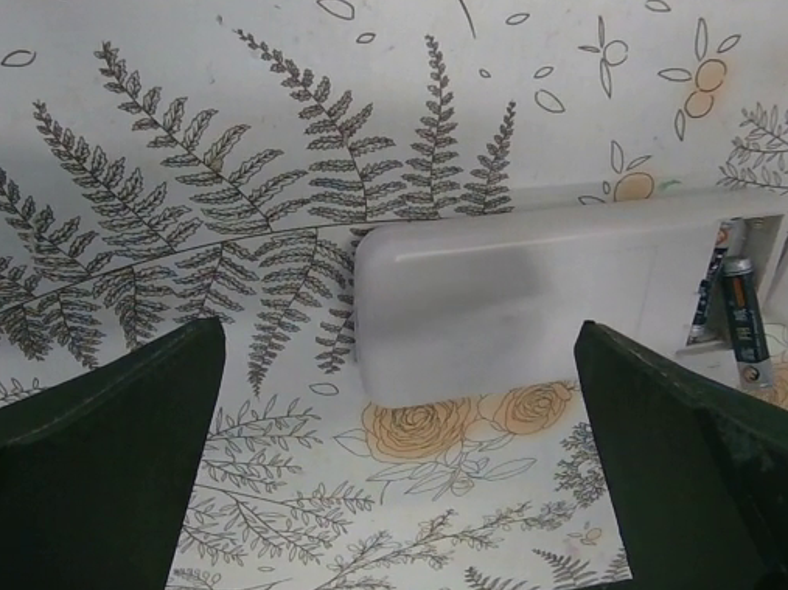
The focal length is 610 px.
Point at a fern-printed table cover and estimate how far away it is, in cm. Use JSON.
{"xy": [191, 84], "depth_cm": 13.6}
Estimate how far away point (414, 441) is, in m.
0.207
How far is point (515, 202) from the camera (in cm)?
17.1
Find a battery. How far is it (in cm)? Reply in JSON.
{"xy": [745, 319], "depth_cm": 19.0}
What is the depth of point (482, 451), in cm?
21.8
